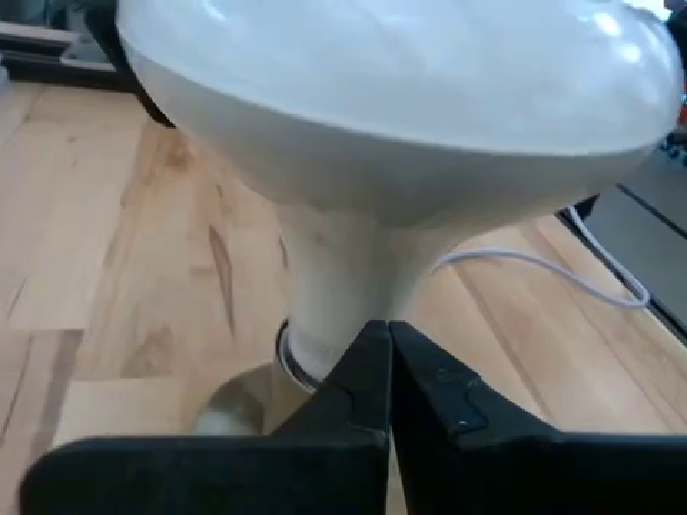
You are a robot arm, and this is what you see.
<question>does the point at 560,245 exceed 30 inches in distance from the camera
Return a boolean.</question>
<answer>False</answer>
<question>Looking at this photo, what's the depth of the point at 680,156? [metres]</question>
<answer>Approximately 3.154 metres.</answer>
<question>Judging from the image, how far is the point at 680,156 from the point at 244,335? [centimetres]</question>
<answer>It comes to 384.3 centimetres.</answer>
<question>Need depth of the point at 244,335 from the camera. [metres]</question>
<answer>About 0.241 metres from the camera.</answer>
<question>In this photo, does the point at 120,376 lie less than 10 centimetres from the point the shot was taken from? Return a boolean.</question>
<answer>False</answer>
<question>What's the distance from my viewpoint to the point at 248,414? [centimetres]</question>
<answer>The depth is 20.1 centimetres.</answer>
